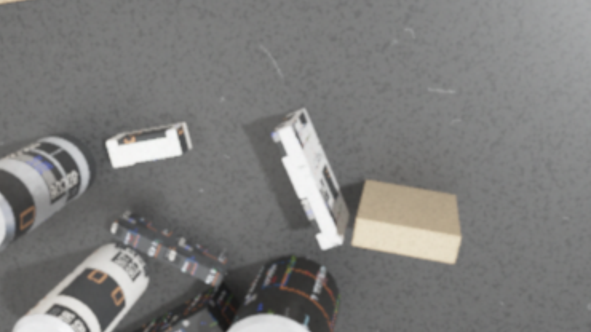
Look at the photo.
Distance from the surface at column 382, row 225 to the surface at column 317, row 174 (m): 0.066
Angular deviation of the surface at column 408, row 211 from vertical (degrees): 0
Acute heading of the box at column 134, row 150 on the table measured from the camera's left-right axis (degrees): 12
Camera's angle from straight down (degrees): 19
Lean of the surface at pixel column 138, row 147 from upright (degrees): 90
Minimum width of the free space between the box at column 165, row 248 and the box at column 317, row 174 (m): 0.094
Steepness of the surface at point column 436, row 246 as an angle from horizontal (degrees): 0
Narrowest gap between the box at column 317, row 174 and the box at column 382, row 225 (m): 0.013
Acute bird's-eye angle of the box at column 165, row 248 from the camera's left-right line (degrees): 24
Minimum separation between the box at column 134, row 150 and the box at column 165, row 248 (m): 0.046
